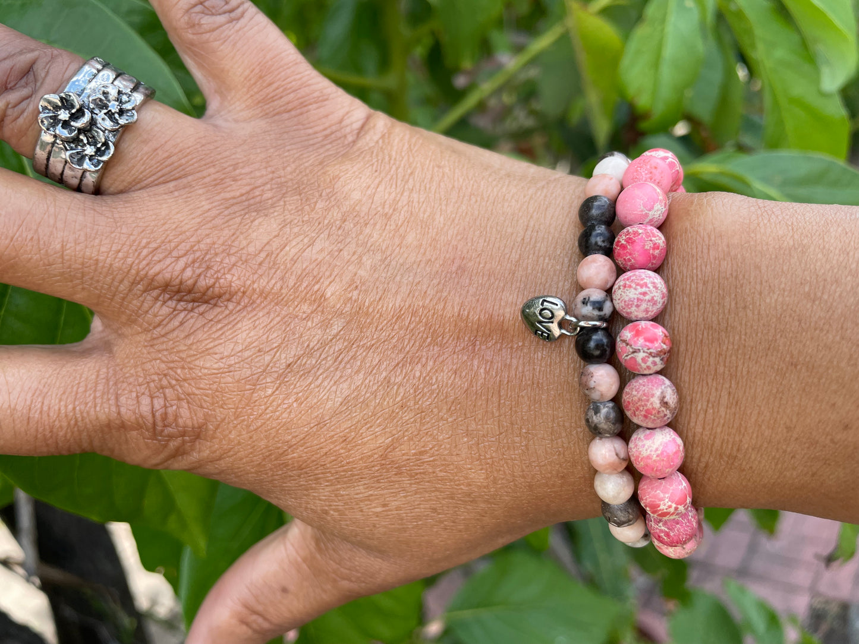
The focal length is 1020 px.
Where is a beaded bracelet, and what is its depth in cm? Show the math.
Location: (631, 351)
Edge pixels: (611, 155), (645, 543)
Size in the image = √((645 - 611)² + (543 - 155)²) = 389 px
Physical size ≈ 7.0 cm
Depth = focal length · physical size / size in the image = 1020 · 7.0 / 389 = 18.4 cm
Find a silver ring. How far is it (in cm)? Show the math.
Location: (86, 125)
Edge pixels: (52, 179), (119, 69)
Size in the image = √((119 - 52)² + (179 - 69)²) = 129 px
Physical size ≈ 2.4 cm
Depth = focal length · physical size / size in the image = 1020 · 2.4 / 129 = 19.0 cm
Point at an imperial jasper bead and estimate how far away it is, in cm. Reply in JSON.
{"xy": [655, 451], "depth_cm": 18.1}
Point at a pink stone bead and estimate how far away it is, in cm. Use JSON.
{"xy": [639, 294], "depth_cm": 18.0}
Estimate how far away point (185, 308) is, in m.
0.19
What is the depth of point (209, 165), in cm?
19.4
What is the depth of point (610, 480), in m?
0.19
